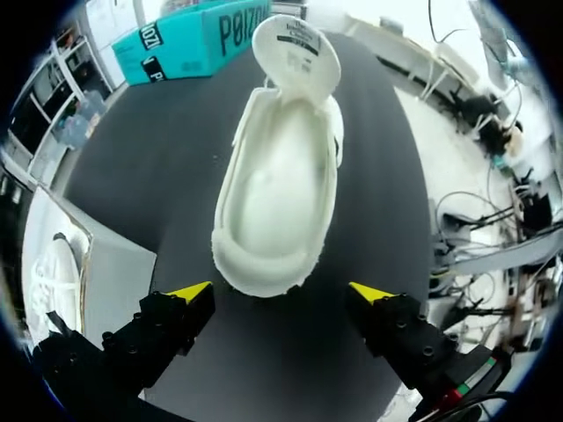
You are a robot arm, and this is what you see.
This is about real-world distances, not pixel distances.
Tell me how far it is between the spot at pixel column 174, row 167 and the spot at pixel column 401, row 108.
463 millimetres.
In this image, which is closer: the spot at pixel column 401, row 108 or the spot at pixel column 398, row 268?
The spot at pixel column 398, row 268.
Is the spot at pixel column 148, row 112 more in the foreground than the spot at pixel column 262, row 326? Answer yes or no.
No.
Is the spot at pixel column 174, row 167 farther from the camera than the spot at pixel column 218, row 82, or is it the other way around?
The spot at pixel column 218, row 82.
Distance between the spot at pixel column 148, row 112 and the spot at pixel column 398, row 268 please
480 millimetres.
In this picture, how far from the camera is the spot at pixel column 282, row 371?
153 millimetres.
How far do you reckon the spot at pixel column 262, row 326 is from the spot at pixel column 282, row 371?
63 millimetres.
